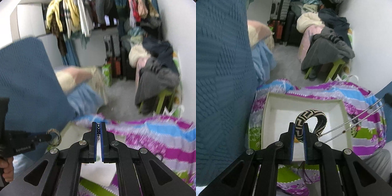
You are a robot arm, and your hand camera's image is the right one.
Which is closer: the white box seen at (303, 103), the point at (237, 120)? the point at (237, 120)
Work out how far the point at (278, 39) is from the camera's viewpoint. 1402 millimeters
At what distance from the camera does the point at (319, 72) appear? 1203 millimeters
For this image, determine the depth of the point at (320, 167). 56 millimeters
